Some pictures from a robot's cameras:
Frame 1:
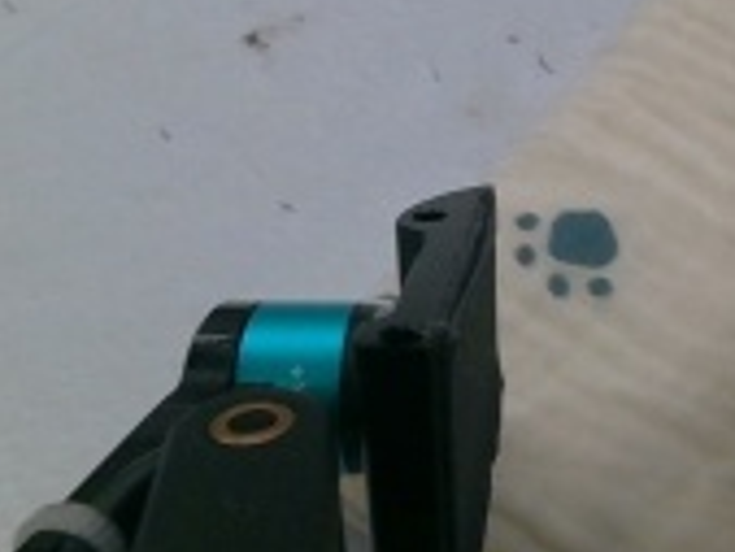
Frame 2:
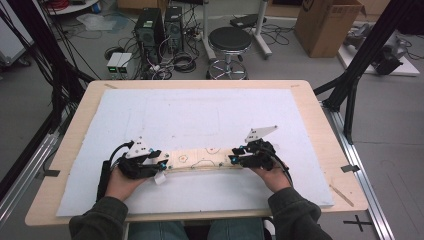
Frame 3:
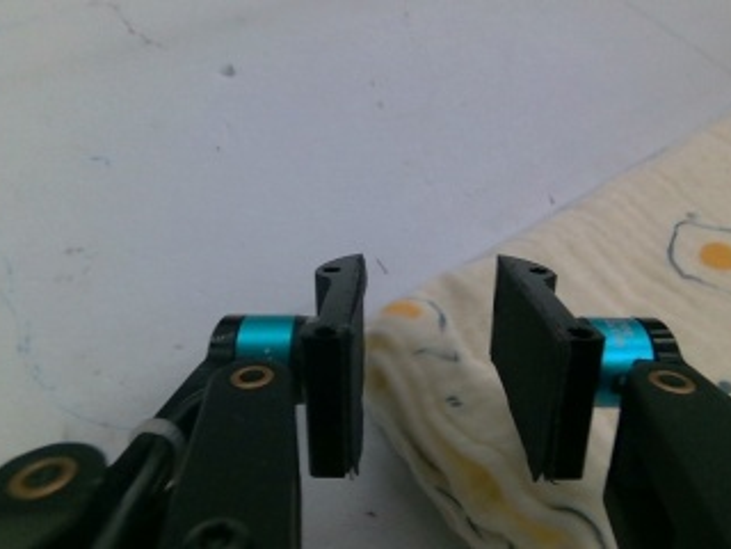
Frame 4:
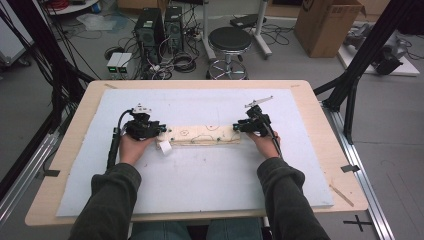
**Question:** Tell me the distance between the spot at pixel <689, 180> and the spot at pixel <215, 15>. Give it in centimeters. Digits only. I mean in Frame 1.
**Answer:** 11.1

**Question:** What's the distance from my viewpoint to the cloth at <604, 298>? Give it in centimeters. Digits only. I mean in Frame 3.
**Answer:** 12.1

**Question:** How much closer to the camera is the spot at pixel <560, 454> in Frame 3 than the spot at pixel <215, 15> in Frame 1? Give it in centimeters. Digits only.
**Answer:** 13.0

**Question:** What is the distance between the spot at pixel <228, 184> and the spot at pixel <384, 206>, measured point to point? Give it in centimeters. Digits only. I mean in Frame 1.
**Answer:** 3.0

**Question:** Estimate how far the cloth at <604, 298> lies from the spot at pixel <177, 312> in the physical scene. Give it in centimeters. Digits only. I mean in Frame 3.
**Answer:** 11.1

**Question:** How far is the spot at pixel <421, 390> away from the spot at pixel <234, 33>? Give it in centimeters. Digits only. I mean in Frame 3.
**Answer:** 17.3

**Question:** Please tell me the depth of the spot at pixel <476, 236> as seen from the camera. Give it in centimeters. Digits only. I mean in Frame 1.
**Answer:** 8.8

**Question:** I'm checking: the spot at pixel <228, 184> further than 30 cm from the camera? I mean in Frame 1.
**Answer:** no

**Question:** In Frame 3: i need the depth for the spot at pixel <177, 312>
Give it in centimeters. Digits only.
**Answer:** 13.5

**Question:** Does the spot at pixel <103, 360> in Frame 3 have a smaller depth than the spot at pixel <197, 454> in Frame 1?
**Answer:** no

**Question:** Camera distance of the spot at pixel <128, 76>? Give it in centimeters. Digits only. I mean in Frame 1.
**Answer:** 19.8

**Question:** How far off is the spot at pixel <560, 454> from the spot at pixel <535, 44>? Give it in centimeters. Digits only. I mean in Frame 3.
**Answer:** 19.8

